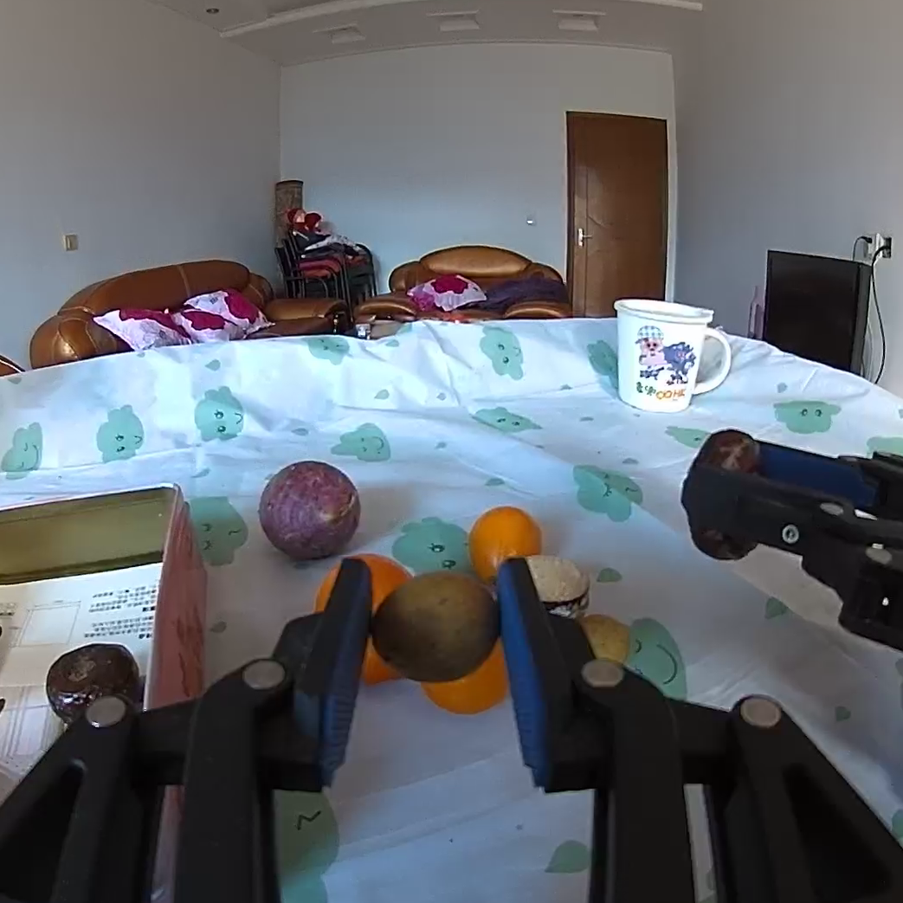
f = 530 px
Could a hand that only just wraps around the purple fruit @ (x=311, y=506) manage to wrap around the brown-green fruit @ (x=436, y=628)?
Yes
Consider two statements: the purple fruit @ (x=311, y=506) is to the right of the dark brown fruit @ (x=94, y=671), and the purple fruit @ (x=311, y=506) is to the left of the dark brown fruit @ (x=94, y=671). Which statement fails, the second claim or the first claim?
The second claim
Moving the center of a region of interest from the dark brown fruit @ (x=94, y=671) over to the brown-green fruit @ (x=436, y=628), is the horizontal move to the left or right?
Right
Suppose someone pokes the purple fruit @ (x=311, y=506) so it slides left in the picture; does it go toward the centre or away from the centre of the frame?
Away from the centre
